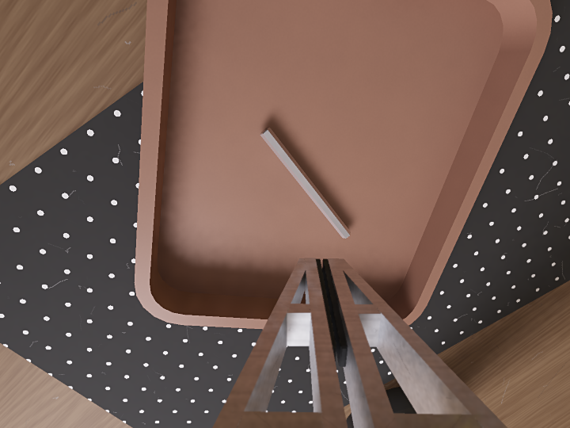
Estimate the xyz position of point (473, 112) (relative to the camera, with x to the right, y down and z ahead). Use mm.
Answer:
(97, -52, 168)

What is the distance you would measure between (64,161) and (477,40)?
20.0cm

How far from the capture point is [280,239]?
0.180 metres

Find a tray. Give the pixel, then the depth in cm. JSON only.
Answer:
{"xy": [347, 120], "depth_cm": 15.9}

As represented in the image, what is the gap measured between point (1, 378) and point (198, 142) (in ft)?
0.612

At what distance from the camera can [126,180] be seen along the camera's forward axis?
157mm

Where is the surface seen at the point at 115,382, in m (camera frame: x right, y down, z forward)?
(-0.108, 0.107, 0.207)

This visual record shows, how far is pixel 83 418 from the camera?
0.216 m

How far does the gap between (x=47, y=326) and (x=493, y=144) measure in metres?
0.253

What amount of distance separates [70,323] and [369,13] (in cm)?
22.1

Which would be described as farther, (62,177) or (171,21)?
(62,177)

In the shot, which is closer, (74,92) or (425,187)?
(74,92)

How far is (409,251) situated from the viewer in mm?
198

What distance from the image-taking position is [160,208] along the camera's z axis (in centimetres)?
16.0

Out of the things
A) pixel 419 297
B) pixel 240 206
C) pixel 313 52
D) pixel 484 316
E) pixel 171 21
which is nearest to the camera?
pixel 171 21

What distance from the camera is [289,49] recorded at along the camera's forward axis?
0.467 feet

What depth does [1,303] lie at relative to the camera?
17.3 centimetres

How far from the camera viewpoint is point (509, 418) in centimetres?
29.9
